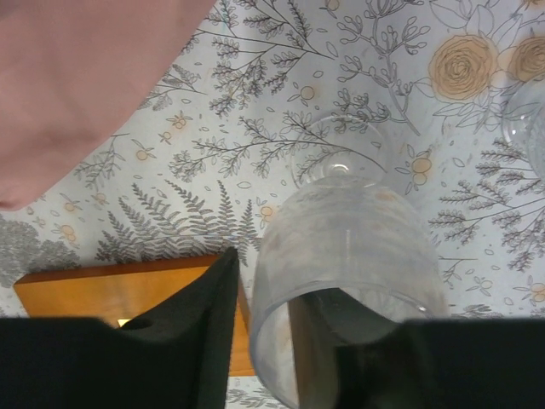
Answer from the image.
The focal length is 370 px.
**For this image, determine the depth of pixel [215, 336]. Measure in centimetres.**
Around 8.4 centimetres.

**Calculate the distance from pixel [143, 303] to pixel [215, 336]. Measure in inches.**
Around 10.2 inches.

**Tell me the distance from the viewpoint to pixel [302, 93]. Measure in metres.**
Around 0.251 metres.

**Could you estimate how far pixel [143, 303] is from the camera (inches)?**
Around 12.5 inches.

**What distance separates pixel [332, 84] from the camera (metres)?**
Around 0.247 metres.

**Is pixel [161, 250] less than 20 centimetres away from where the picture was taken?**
No.

